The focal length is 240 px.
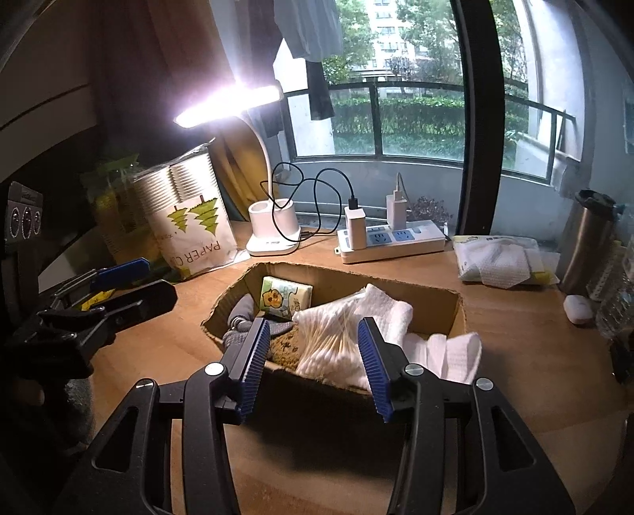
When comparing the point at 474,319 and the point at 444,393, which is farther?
the point at 474,319

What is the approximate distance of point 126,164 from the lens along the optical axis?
322 mm

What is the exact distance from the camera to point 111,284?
155 mm

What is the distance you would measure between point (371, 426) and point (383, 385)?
0.543 feet

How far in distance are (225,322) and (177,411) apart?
8.67 inches

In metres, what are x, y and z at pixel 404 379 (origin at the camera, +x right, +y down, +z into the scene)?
(0.032, 0.042, 0.074)

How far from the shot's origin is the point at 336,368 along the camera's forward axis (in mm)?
191

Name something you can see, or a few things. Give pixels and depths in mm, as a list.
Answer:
- white cloth [390, 313]: 231 mm

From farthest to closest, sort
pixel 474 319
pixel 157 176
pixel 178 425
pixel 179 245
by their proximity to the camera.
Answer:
pixel 179 245
pixel 157 176
pixel 474 319
pixel 178 425

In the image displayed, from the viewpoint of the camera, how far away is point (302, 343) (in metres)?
0.24

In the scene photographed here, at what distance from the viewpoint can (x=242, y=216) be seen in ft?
1.90

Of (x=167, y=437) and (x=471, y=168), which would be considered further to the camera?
(x=471, y=168)

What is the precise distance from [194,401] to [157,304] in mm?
77

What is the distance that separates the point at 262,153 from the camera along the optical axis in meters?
0.44

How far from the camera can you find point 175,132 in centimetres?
38.4

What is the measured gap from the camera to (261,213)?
0.45 metres

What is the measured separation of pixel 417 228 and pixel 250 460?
16.93 inches

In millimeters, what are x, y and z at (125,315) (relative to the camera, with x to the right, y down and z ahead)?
(-95, 29, 95)
